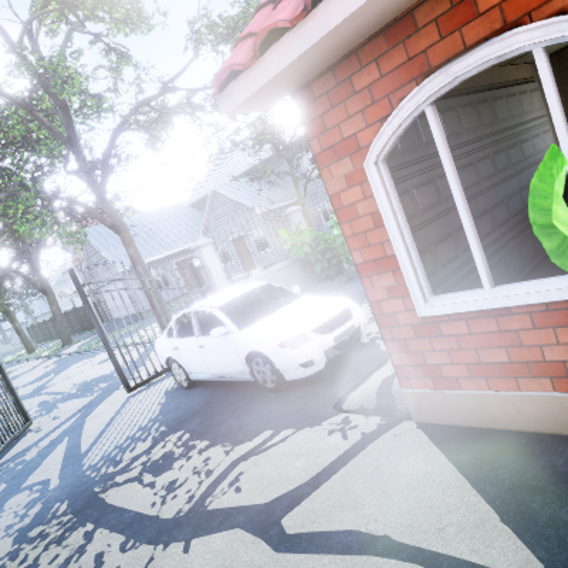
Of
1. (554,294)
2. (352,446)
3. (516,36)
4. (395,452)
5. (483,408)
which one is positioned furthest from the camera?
(352,446)

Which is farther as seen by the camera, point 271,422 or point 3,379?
point 3,379

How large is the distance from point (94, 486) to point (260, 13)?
18.6ft

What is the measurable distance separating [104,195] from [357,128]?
16.6m

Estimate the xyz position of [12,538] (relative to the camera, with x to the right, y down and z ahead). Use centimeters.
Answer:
(-305, 290, 544)

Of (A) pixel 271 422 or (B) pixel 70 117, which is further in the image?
(B) pixel 70 117

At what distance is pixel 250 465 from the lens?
15.5 ft

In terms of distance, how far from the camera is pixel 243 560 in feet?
11.0

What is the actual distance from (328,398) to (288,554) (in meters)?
2.46

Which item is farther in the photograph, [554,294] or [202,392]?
[202,392]

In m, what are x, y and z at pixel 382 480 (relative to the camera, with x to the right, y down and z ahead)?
(0.79, 1.56, 3.53)

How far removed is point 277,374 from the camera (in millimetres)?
6268

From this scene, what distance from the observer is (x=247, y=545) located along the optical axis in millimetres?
3481

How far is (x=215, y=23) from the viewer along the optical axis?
43.8 ft

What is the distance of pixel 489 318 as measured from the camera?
10.6 ft

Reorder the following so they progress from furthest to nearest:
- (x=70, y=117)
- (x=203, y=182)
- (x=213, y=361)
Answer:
(x=203, y=182)
(x=70, y=117)
(x=213, y=361)

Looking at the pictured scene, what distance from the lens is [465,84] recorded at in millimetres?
5610

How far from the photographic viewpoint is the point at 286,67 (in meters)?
3.13

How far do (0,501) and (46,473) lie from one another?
623mm

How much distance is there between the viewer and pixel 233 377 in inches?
285

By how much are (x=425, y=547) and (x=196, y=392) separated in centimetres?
600

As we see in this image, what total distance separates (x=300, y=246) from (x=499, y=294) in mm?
9703

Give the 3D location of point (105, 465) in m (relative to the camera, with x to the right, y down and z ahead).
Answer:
(-2.43, 2.52, 6.53)
